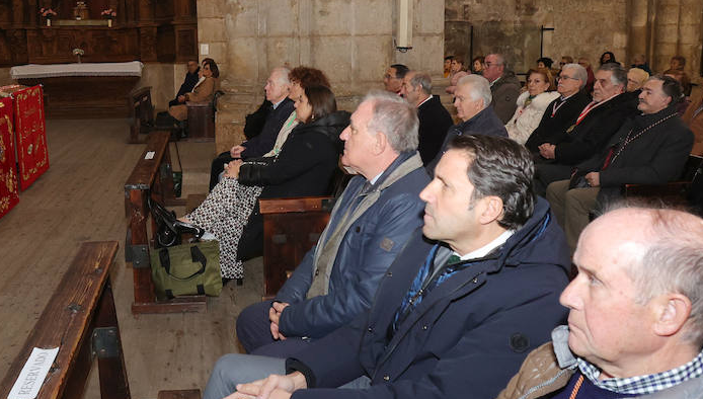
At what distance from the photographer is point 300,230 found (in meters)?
3.69

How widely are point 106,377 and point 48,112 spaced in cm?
1094

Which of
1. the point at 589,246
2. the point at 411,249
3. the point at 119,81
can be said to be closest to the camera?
the point at 589,246

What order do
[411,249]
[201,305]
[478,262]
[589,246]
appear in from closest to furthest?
[589,246]
[478,262]
[411,249]
[201,305]

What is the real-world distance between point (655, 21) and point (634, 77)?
293 inches

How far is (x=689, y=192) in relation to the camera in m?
5.35

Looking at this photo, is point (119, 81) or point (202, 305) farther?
point (119, 81)

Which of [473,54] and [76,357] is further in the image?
[473,54]

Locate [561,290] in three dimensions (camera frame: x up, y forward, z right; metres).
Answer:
(-0.21, 1.82, 0.48)

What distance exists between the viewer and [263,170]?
4.00m

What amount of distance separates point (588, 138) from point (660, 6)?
1011cm

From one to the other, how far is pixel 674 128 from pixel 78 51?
37.5ft

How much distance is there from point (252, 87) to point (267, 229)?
324 centimetres

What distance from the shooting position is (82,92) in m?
12.8

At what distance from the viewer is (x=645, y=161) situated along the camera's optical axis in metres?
4.60

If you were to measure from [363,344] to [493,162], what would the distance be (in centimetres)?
65

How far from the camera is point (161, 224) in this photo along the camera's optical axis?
415 centimetres

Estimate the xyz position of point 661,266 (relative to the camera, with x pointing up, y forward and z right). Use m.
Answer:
(-0.11, 1.25, 0.49)

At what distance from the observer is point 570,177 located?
17.3 feet

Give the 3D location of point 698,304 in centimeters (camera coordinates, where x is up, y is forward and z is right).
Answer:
(-16, 125, 54)

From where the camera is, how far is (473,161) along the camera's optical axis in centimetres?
187

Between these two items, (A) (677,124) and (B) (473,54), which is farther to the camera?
(B) (473,54)

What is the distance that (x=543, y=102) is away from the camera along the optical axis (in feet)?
20.1
